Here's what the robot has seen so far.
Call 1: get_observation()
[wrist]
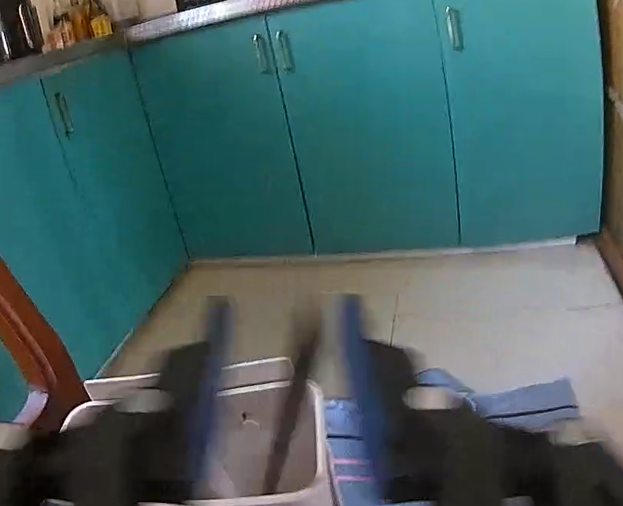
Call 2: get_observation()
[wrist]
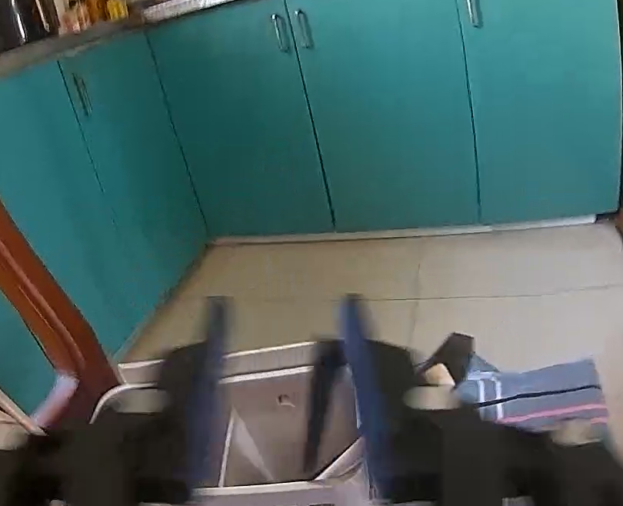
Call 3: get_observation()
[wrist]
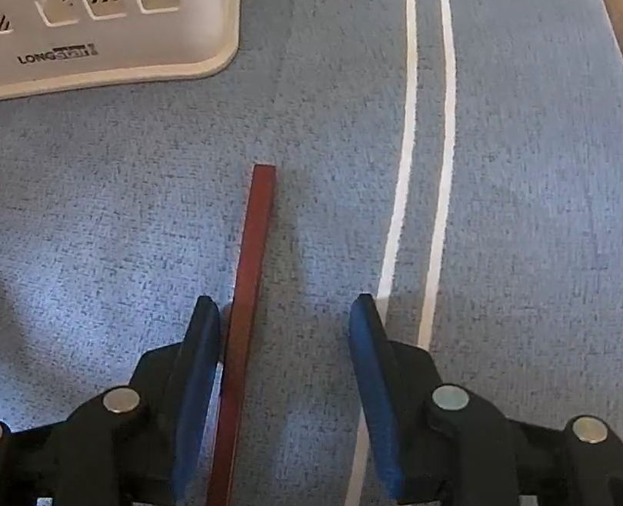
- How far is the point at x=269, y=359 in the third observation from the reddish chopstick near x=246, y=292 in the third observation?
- 1.9 cm
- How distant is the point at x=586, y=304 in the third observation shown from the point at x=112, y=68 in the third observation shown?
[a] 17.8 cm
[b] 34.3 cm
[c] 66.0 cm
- [a] 17.8 cm
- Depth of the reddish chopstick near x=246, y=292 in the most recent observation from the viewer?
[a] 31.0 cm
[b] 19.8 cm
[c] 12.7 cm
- [c] 12.7 cm
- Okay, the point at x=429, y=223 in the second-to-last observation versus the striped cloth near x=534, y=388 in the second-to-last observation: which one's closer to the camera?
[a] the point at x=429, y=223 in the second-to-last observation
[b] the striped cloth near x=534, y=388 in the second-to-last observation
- [b] the striped cloth near x=534, y=388 in the second-to-last observation
